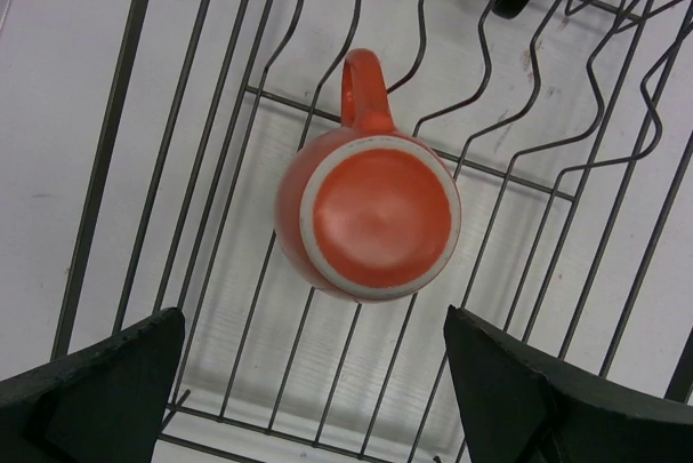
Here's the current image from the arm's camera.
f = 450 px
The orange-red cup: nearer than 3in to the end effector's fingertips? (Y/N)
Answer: Y
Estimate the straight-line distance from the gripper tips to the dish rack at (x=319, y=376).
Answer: ~6.0in
